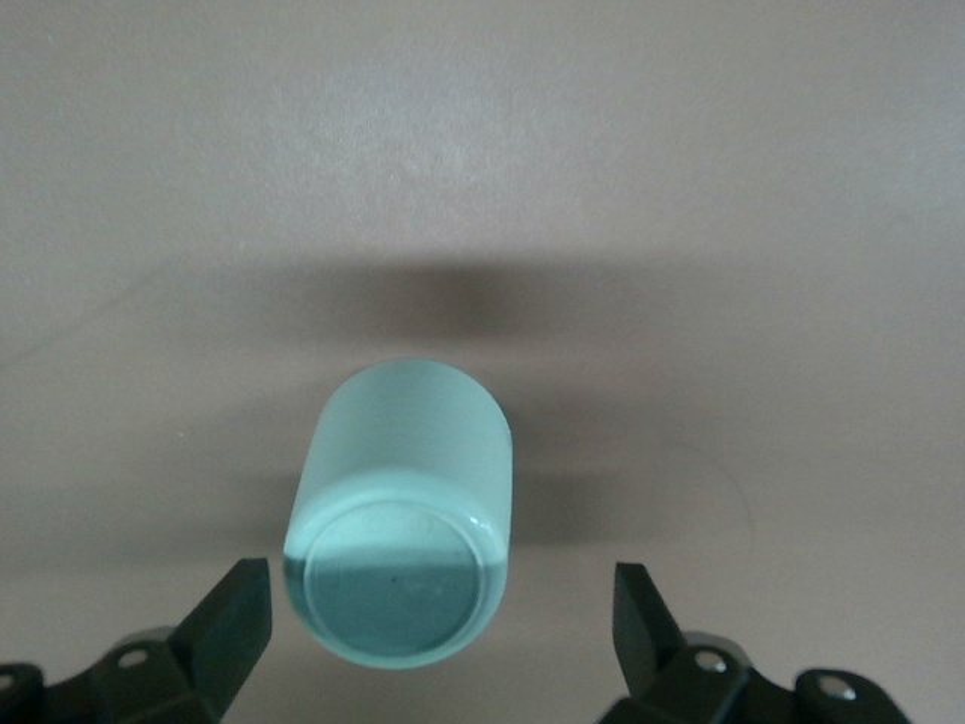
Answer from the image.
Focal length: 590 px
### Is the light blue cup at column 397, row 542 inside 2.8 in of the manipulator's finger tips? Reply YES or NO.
YES

